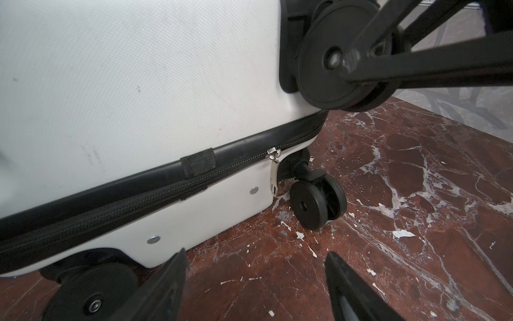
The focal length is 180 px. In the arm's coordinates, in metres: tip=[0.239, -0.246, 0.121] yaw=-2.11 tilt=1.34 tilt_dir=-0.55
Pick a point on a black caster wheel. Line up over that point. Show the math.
Black caster wheel: pixel (326, 183)
Where the gripper would land: (249, 319)
Offset right in the image: about 0.084 m
Offset up in the image: about 0.101 m
Image right, in the arm's axes = (cos(yaw), sin(yaw)) = (cos(-2.11), sin(-2.11)) = (-0.513, -0.858)
Image up, in the arm's axes = (-sin(yaw), cos(yaw)) = (0.858, -0.513)
Move = offset right * image right + offset up * image up = 0.084 * (-0.513, -0.858) + 0.101 * (0.858, -0.513) = (0.044, -0.124) m
New position = tip + move = (0.239, -0.246) + (0.044, -0.124) = (0.283, -0.370) m
Length of the move = sqrt(0.044^2 + (-0.124)^2) = 0.132 m
Lined up already (within 0.02 m)? 0.132 >= 0.02, so no
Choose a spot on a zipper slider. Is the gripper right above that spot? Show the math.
Zipper slider: pixel (273, 153)
Where the gripper would land: (249, 319)
Offset right in the image: about 0.017 m
Offset up in the image: about 0.085 m
Image right, in the arm's axes = (cos(yaw), sin(yaw)) = (cos(-2.11), sin(-2.11)) = (-0.513, -0.858)
Image up, in the arm's axes = (-sin(yaw), cos(yaw)) = (0.858, -0.513)
Move = offset right * image right + offset up * image up = 0.017 * (-0.513, -0.858) + 0.085 * (0.858, -0.513) = (0.064, -0.058) m
New position = tip + move = (0.239, -0.246) + (0.064, -0.058) = (0.303, -0.304) m
Length of the move = sqrt(0.064^2 + (-0.058)^2) = 0.086 m
Lined up (within 0.02 m)? 0.086 >= 0.02, so no
